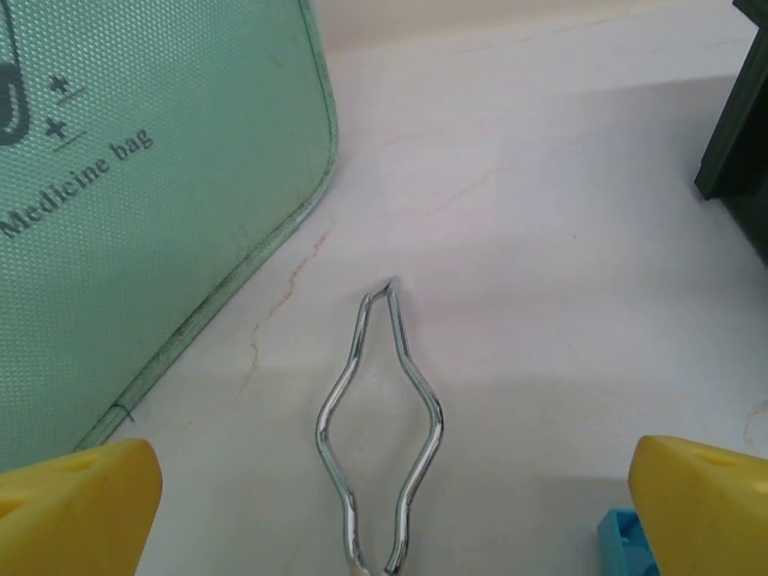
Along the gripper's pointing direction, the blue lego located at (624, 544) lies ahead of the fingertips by 1.1 cm.
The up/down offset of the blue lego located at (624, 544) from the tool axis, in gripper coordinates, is 4.0 cm down.
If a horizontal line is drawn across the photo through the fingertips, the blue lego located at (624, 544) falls below it.
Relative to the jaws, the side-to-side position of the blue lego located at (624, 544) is 6.0 cm to the right.
